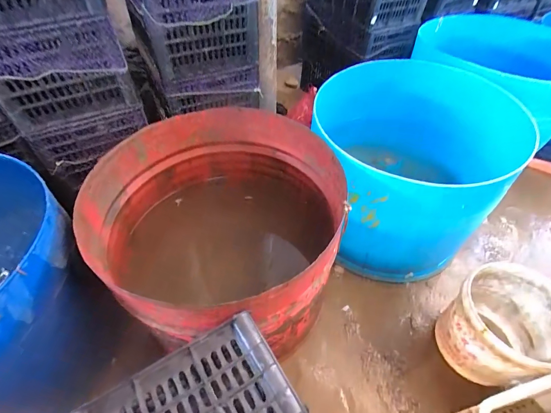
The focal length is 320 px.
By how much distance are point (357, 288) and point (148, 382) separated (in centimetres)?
70.7

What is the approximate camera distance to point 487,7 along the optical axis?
135.2 cm

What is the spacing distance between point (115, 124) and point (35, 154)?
21.8cm

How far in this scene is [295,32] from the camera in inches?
74.96

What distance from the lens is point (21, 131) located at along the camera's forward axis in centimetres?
79.2

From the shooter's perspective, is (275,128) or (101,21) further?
(275,128)

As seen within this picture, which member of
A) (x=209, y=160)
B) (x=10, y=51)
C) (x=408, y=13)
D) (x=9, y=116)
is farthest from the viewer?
(x=408, y=13)

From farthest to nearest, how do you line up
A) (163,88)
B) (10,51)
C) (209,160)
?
1. (209,160)
2. (163,88)
3. (10,51)

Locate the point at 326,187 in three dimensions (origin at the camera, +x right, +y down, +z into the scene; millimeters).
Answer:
(146, -53, 908)

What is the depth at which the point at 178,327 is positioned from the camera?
592 millimetres

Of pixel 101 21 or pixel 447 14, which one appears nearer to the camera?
pixel 101 21

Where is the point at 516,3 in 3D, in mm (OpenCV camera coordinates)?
(1077, -905, 1430)

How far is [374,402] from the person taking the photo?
801 mm

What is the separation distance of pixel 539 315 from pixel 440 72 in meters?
0.765

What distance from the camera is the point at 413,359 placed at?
867 mm

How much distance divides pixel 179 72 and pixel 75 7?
268 mm

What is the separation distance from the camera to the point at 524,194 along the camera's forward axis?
1250mm

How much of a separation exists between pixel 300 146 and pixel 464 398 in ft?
2.493

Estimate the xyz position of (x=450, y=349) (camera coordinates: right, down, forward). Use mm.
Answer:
(450, 369, 824)

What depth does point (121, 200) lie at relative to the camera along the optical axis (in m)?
0.870

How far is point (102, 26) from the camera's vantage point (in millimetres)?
721

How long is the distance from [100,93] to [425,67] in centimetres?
96.4
